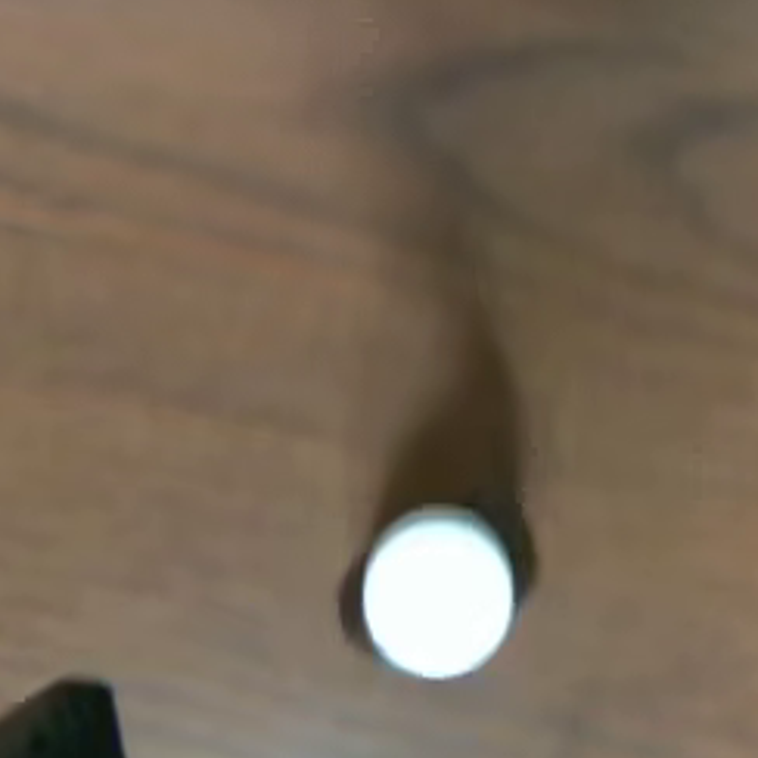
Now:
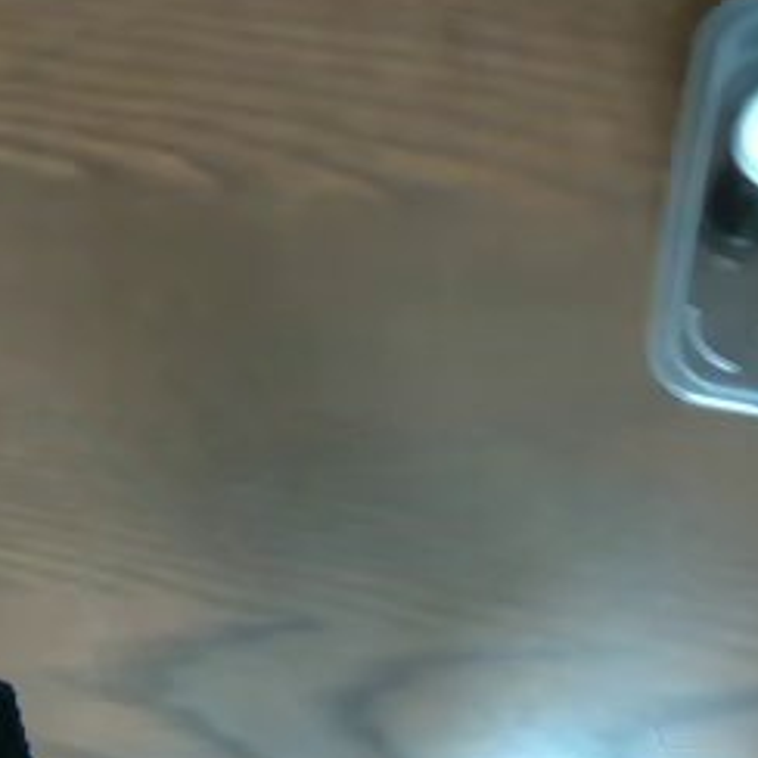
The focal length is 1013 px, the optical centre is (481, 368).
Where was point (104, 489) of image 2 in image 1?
out of view
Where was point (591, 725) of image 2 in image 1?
out of view
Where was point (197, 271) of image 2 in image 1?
out of view
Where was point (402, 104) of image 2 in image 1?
out of view
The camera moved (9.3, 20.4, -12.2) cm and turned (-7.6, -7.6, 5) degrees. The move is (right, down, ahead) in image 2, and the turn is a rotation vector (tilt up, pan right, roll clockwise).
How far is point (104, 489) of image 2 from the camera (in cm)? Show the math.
In image 1: out of view, so can't triangulate
Estimated depth ≈ 44.2 cm
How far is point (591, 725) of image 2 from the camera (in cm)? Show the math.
In image 1: out of view, so can't triangulate
Estimated depth ≈ 42.0 cm
